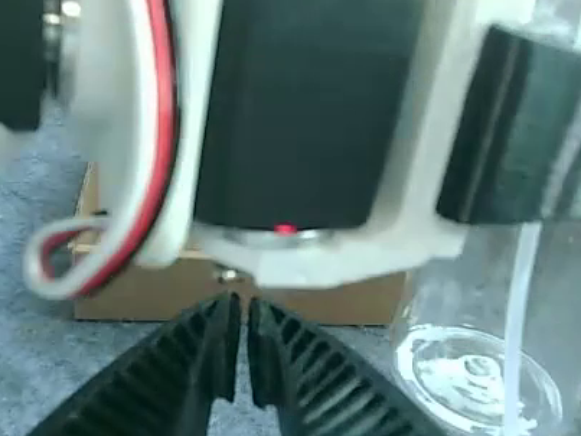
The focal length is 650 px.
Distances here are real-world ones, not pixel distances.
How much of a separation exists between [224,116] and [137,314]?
0.796 ft

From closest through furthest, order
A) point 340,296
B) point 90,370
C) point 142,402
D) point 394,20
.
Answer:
point 394,20, point 142,402, point 90,370, point 340,296

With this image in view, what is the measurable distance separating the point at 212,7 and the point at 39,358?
0.25 meters

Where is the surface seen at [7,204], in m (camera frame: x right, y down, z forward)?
(-0.158, -0.008, 0.366)

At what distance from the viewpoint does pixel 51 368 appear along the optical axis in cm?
27.5

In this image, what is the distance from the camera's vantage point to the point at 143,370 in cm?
10.3

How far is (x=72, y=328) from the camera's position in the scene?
0.29 metres

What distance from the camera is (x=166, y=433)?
9.4cm

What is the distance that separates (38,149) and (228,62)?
385mm

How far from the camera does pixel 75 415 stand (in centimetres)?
9.2

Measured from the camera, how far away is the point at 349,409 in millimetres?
97

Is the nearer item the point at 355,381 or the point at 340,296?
the point at 355,381

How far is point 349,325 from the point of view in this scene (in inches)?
12.68

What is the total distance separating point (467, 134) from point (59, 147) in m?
0.38

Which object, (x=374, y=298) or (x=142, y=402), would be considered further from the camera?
(x=374, y=298)

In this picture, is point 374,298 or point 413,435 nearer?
point 413,435

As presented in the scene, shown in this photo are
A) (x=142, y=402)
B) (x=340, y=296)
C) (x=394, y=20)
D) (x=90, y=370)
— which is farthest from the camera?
(x=340, y=296)

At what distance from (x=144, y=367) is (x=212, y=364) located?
0.01 m

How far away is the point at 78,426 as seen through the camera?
0.09 meters

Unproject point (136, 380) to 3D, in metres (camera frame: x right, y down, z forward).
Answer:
(-0.024, 0.025, 0.102)

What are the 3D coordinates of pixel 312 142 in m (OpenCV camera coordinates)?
(0.003, -0.009, 0.078)

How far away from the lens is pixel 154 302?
297mm

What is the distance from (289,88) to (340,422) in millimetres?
50
